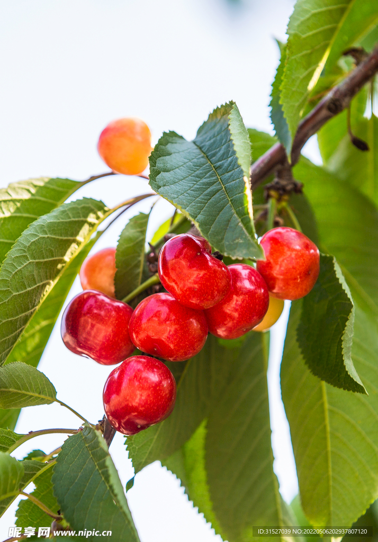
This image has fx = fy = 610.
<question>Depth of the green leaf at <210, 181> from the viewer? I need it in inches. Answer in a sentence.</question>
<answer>Along the camera's viewing axis, the green leaf at <210, 181> is 6.1 in out.</answer>
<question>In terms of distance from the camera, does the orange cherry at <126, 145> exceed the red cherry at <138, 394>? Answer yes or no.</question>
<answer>yes</answer>
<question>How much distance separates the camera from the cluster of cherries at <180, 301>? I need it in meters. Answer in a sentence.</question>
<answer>From the lens, the cluster of cherries at <180, 301> is about 0.162 m away.</answer>
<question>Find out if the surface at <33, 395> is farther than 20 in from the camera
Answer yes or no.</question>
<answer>no</answer>
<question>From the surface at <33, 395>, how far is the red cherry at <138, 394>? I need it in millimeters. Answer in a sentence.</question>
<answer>Measured point to point, the surface at <33, 395> and the red cherry at <138, 394> are 32 mm apart.</answer>
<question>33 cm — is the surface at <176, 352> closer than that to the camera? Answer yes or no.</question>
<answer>yes</answer>
